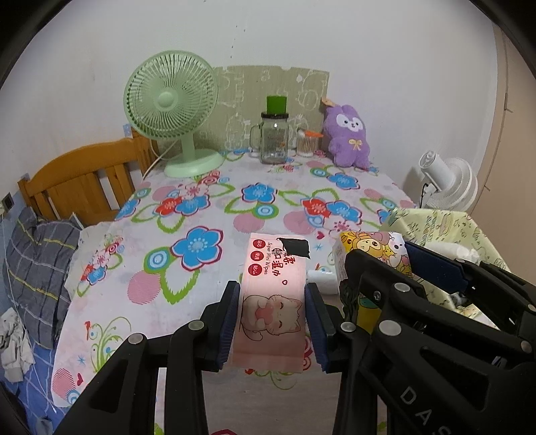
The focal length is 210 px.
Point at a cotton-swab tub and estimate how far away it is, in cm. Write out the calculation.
Position in the image: (306, 142)
Endpoints: (296, 141), (319, 146)
Apparent size = √((319 − 296)² + (146 − 141)²) = 24 px
Physical size ≈ 6.9 cm
Distance from the camera = focal length × physical size ÷ apparent size = 210 × 6.9 ÷ 24 = 60.4 cm
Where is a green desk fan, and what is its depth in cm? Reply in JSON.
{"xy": [173, 113], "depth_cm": 33.7}
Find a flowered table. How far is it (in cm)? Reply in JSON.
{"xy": [201, 206], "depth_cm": 38.1}
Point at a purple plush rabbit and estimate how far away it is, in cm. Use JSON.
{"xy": [348, 138], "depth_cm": 51.2}
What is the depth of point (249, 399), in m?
0.150
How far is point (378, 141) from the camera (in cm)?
64.3
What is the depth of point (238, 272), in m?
0.269
